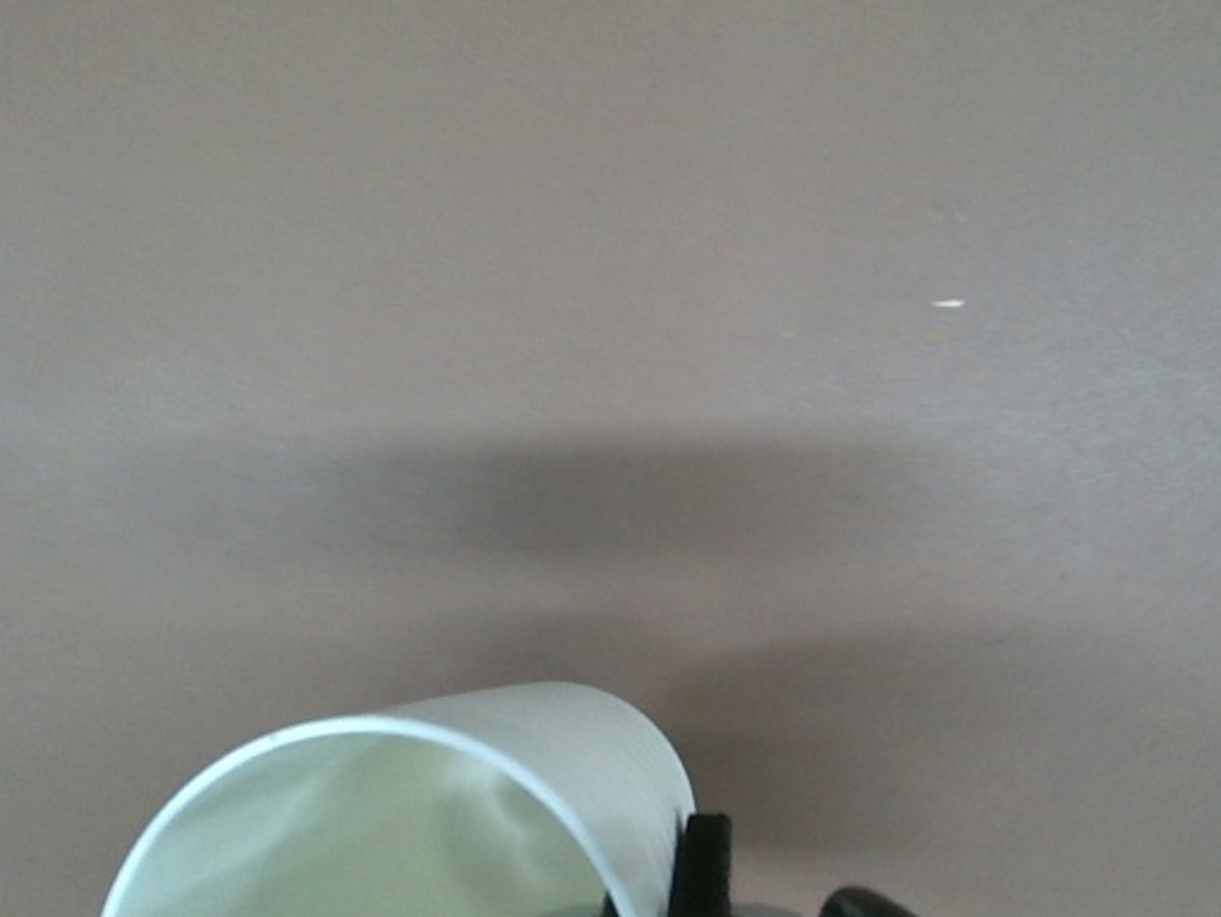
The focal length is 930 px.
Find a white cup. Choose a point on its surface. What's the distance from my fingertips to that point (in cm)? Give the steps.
Where the fingertips would meet: at (674, 863), depth ≈ 16.4 cm
White cup: at (338, 843), depth ≈ 14.8 cm
Forward = object depth − fingertip depth = 14.8 − 16.4 = -1.6 cm
Right of the fingertips ≈ -5.3 cm
Down from the fingertips ≈ -0.9 cm
Total distance = √(forward² + right² + down²) = √((-1.6)² + (-5.3)² + (-0.9)²) = 5.6 cm
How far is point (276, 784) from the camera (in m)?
0.13
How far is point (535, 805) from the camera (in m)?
0.19
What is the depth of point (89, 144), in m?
0.25
